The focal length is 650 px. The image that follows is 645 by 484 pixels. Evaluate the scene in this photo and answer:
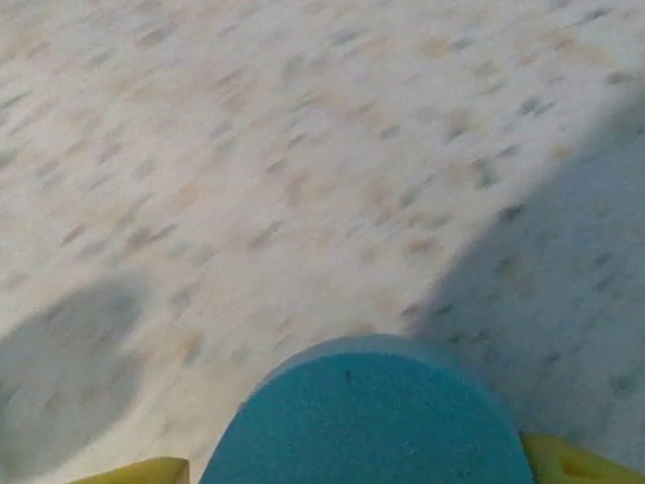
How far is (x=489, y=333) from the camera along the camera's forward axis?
103 mm

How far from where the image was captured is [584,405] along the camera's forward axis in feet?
0.333

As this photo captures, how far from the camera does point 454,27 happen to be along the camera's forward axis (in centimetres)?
10.3

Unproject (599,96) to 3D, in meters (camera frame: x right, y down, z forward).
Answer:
(0.044, -0.023, 0.101)

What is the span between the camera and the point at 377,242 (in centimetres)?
10.5

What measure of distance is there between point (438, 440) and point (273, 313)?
4.3cm

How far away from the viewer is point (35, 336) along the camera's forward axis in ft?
0.371

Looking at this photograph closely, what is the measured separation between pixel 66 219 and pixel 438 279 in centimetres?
6.4

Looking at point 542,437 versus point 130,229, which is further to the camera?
point 130,229

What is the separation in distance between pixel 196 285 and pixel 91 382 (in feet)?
0.084

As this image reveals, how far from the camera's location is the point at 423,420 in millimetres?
72

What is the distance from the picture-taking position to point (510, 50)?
0.102 meters

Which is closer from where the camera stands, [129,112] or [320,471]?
[320,471]

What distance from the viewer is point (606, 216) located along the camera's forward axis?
0.101 metres

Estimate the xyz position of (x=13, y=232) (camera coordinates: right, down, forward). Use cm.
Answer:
(-5.4, -0.2, 11.3)

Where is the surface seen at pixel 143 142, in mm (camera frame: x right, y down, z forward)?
(-30, -17, 110)

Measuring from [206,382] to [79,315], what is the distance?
0.025m

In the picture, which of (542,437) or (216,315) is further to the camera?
(216,315)

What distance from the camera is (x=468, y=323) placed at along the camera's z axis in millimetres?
104

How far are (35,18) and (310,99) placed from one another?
2.01 inches
